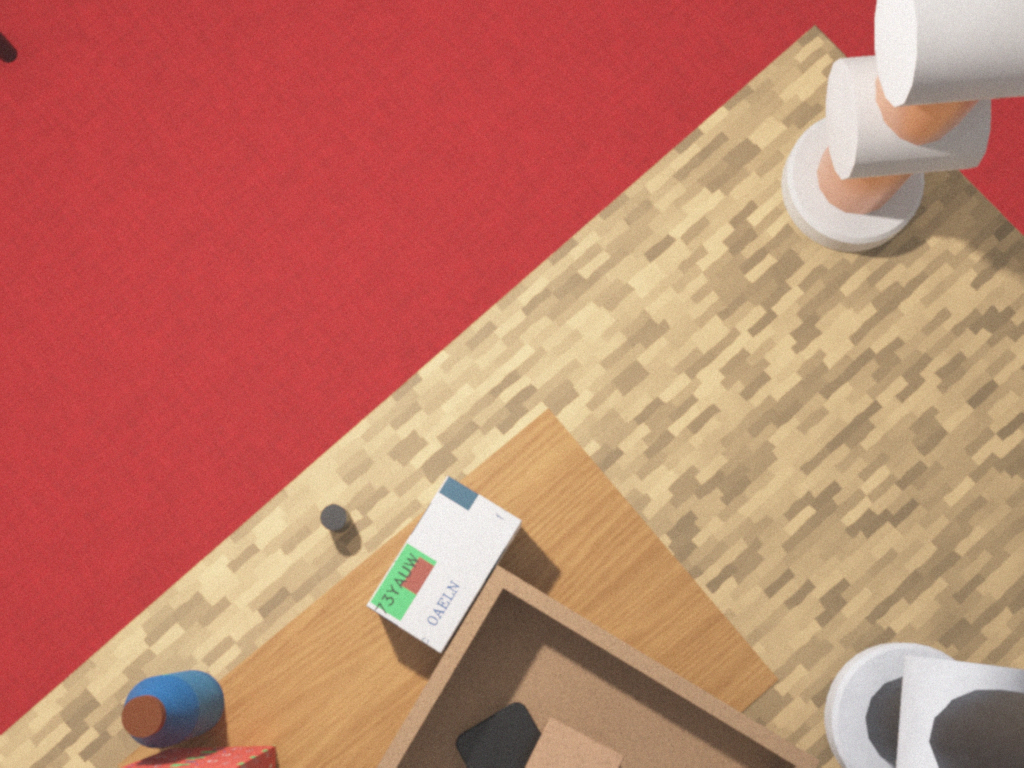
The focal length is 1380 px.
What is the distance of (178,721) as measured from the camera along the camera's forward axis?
1.051m

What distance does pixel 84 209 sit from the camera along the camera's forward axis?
2.066m

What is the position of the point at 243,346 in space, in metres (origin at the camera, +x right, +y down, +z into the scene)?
(-0.396, -0.055, 2.031)

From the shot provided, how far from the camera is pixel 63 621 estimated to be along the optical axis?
1.965 meters

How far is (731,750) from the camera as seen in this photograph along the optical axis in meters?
1.171

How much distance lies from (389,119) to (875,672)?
1.237 m

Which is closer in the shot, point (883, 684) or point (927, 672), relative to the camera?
point (927, 672)

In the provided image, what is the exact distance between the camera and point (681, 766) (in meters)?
1.169

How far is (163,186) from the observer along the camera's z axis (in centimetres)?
207.2

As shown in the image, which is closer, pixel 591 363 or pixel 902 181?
pixel 902 181

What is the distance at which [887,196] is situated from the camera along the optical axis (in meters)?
1.176

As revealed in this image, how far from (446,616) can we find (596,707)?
0.532ft

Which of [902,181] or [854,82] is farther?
[902,181]

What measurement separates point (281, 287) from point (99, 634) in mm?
563

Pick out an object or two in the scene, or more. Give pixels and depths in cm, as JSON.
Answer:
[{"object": "box", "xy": [445, 564], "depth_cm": 112.9}]

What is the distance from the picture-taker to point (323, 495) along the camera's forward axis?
121.1cm

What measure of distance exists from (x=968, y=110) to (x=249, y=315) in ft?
4.172

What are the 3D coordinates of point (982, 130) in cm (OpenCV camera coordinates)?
(35.3, -19.0, 103.3)
